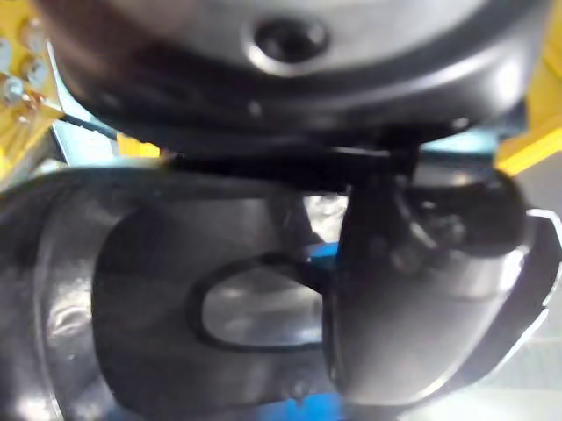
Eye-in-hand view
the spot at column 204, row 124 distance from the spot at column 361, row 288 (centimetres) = 5
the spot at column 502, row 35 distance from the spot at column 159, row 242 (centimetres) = 9
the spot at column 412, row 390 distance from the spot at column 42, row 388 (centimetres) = 10
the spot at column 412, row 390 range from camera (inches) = 3
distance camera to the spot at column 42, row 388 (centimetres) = 8
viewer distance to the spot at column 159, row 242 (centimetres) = 8
